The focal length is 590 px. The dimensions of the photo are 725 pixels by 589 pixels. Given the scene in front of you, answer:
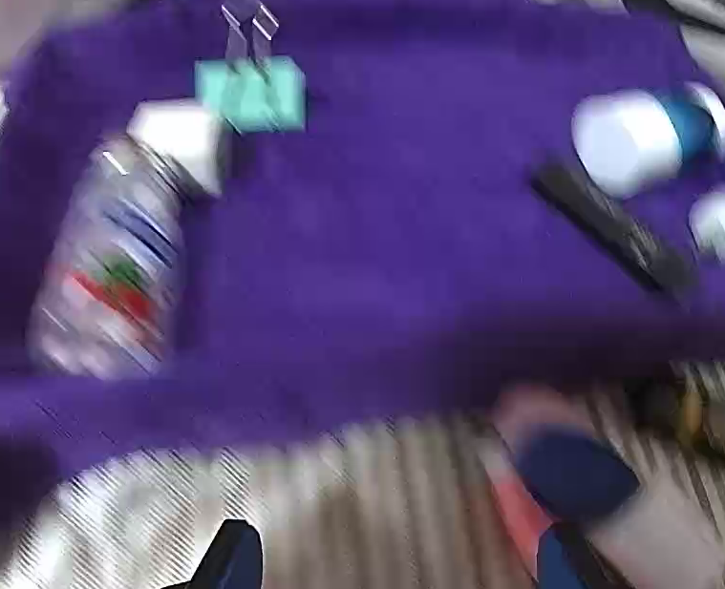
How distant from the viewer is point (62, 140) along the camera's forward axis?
223mm

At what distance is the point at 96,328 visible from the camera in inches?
5.62

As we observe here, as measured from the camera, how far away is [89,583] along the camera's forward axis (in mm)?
135

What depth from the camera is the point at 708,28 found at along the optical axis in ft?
0.878

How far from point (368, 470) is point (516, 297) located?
0.078 meters

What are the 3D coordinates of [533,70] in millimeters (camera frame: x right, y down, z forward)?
(87, -121, 285)

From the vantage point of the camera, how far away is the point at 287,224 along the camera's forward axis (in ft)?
0.681

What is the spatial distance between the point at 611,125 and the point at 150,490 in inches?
8.36

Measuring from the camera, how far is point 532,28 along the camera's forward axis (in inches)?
11.10

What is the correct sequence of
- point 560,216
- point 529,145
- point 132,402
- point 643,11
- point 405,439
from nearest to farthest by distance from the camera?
point 132,402 → point 405,439 → point 560,216 → point 529,145 → point 643,11

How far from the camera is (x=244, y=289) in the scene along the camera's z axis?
19.0cm

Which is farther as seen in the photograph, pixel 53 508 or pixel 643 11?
pixel 643 11

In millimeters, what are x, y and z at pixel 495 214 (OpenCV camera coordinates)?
(50, -31, 218)

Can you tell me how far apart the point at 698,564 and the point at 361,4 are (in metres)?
0.271

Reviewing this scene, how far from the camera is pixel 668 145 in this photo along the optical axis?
214mm

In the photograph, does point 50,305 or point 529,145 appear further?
point 529,145

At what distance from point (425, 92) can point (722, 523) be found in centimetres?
21.8

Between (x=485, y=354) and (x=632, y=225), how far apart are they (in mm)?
103

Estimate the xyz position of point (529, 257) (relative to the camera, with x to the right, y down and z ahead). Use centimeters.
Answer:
(6.0, -1.4, 20.6)

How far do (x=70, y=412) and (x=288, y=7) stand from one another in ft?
0.703

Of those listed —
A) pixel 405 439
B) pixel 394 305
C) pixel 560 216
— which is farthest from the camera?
pixel 560 216

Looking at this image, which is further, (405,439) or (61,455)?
(405,439)

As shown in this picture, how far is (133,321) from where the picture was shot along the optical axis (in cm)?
15.2
